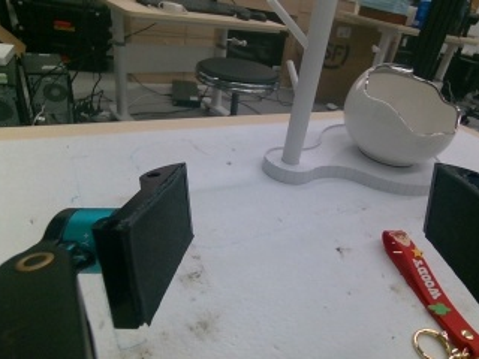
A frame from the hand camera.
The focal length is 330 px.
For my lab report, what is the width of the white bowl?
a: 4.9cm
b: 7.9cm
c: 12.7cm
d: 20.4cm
c
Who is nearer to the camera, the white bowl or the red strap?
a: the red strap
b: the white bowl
a
